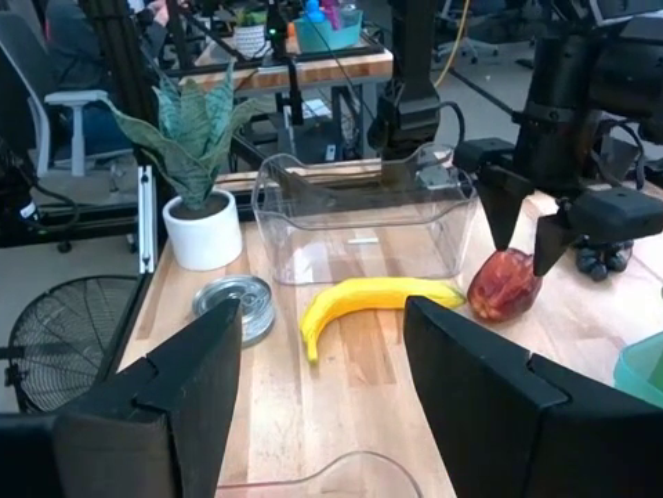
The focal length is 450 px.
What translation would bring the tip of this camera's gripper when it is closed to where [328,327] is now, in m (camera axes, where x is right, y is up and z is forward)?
(-0.005, -0.063, 0.364)

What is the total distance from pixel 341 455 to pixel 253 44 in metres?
1.530

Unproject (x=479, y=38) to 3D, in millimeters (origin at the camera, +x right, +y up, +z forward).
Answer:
(1427, 2045, 4492)

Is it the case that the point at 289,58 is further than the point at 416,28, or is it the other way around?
the point at 289,58

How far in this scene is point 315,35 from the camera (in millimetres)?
1586

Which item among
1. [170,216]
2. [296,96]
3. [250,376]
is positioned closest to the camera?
[250,376]

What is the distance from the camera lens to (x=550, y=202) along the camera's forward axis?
66.7 centimetres

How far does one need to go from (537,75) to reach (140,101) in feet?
1.430

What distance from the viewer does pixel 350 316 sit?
487 mm

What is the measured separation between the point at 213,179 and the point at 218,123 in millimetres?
70

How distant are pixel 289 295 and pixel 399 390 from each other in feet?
0.571

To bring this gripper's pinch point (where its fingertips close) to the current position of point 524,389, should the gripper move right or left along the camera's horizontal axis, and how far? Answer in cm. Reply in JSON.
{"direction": "right", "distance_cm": 2.7}

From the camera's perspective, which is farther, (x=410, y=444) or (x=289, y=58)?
(x=289, y=58)

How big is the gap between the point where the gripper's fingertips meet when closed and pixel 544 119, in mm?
331

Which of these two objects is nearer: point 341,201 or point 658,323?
point 658,323

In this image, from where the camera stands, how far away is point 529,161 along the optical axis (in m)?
0.395

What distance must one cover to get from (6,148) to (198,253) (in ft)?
1.051

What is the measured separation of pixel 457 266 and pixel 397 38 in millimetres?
284

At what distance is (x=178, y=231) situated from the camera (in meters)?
0.542

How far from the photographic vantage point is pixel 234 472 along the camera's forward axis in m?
0.345

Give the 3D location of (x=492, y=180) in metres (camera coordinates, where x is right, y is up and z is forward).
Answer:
(0.150, 0.064, 0.438)

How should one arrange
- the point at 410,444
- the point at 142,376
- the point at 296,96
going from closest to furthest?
the point at 142,376
the point at 410,444
the point at 296,96

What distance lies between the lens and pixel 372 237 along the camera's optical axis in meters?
0.520

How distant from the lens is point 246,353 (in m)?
0.448

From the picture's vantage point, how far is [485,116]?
126.61 inches

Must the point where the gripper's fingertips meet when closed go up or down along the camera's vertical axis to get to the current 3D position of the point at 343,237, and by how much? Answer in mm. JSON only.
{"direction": "up", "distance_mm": 32}

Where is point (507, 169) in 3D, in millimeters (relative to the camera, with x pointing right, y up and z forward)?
(158, 72, 424)
